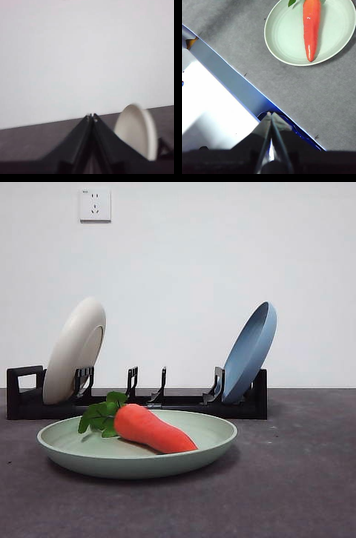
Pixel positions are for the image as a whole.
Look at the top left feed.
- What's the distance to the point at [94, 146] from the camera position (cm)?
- about 11.0 centimetres
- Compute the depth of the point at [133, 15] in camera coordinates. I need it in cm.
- about 79.0 centimetres
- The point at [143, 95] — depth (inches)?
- about 34.6 inches
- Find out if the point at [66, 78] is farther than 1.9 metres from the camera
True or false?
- false
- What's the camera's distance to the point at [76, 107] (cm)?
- about 84.2 centimetres
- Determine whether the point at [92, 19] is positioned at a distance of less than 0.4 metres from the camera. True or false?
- false
